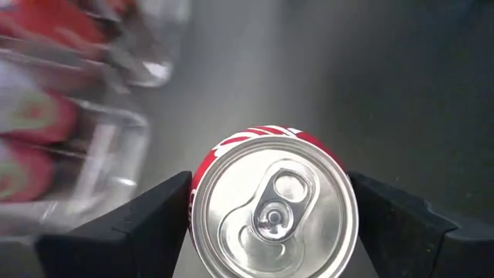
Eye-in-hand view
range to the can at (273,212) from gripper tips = 2.9 centimeters
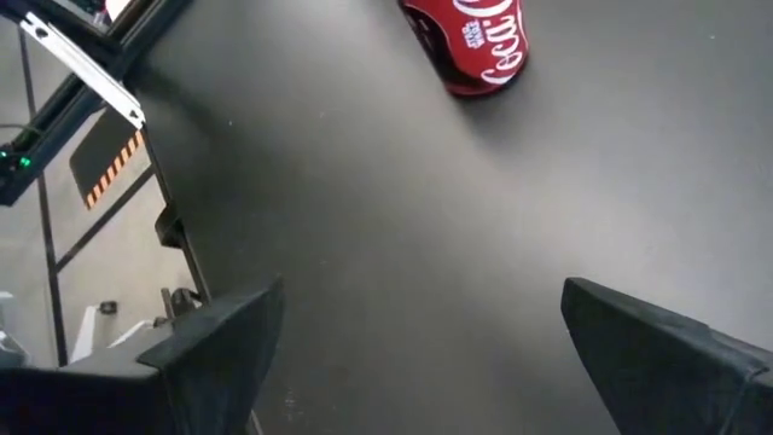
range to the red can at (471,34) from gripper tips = 17.3 centimeters
